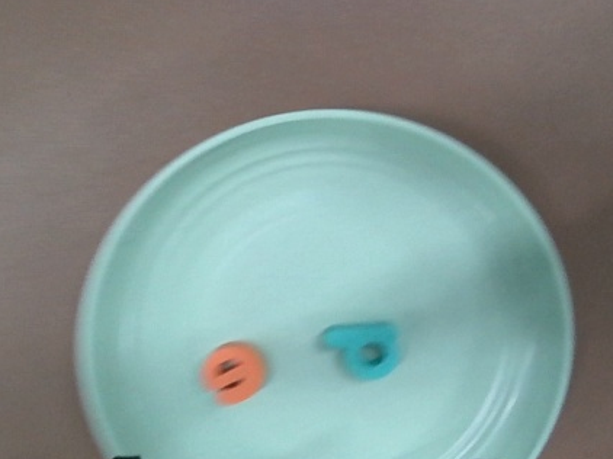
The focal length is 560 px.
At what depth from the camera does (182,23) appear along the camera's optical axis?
0.766ft

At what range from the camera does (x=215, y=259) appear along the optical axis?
240 mm

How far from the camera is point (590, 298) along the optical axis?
0.245 m

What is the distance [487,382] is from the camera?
244 millimetres

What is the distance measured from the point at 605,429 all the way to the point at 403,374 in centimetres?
10.5

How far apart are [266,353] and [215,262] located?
0.151 ft

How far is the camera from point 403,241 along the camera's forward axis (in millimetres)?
238

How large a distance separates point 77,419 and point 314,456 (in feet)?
0.359

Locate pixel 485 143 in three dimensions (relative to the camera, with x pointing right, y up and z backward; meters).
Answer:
(0.077, 0.037, -0.237)

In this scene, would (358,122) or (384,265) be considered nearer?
(358,122)

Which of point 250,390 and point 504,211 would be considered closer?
point 504,211

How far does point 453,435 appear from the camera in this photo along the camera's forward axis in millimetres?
249

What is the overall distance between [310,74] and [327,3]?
0.028m

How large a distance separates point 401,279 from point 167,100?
0.401ft

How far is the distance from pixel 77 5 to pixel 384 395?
0.676 ft

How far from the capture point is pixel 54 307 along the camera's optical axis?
0.251 metres

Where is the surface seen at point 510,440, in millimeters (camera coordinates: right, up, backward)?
(91, -94, -238)

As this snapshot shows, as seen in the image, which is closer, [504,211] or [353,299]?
[504,211]

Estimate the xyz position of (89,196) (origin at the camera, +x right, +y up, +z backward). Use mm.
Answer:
(-90, 13, -244)

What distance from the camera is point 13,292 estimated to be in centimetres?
25.0

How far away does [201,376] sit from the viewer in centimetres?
24.7
